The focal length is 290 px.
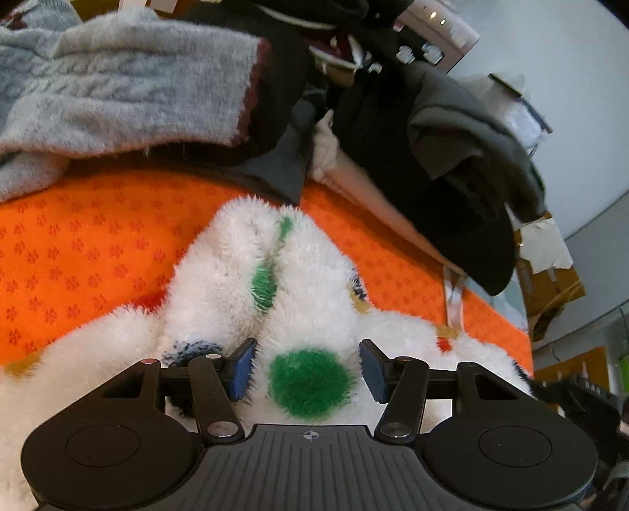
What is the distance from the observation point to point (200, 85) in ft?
0.506

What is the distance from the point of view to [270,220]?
0.185 meters

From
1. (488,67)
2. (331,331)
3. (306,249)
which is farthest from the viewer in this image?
(488,67)

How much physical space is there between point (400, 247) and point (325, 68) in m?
0.255

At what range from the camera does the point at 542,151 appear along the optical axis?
83.3cm

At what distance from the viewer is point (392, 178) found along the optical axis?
0.280 metres

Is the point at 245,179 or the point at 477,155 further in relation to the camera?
the point at 245,179

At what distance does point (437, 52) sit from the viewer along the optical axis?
0.561 metres

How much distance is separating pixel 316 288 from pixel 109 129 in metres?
0.173

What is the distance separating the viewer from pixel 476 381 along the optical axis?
0.251ft

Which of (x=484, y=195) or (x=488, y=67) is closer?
(x=484, y=195)

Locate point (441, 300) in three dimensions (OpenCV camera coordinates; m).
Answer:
(0.172, 0.036, 0.363)

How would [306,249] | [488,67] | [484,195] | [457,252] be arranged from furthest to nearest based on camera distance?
[488,67], [457,252], [484,195], [306,249]

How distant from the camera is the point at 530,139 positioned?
20.57 inches

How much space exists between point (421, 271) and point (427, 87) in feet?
0.750

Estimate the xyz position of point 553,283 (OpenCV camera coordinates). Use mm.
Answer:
(929, 40, 845)

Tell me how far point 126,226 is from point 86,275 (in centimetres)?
5.3

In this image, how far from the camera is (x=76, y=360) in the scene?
0.100 m

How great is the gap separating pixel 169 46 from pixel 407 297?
1.095 feet

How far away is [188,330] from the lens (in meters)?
0.132

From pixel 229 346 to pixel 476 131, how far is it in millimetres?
247

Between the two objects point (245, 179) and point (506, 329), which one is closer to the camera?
point (245, 179)

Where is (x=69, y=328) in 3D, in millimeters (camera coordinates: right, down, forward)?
(-163, 37, 147)
